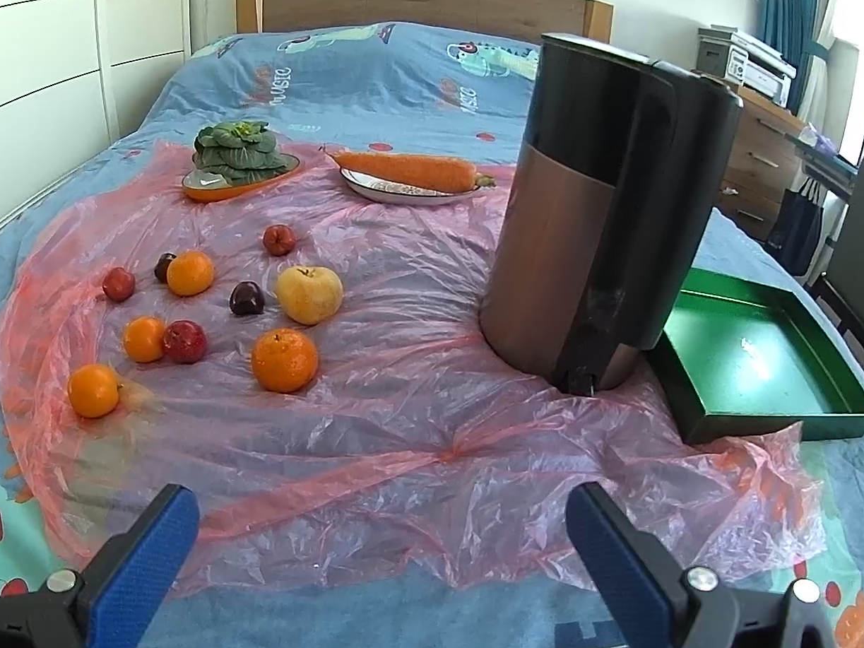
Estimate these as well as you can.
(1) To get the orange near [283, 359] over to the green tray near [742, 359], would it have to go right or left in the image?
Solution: right
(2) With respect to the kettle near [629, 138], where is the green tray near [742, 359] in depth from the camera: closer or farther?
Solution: farther
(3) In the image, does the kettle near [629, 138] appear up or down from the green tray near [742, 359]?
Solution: up
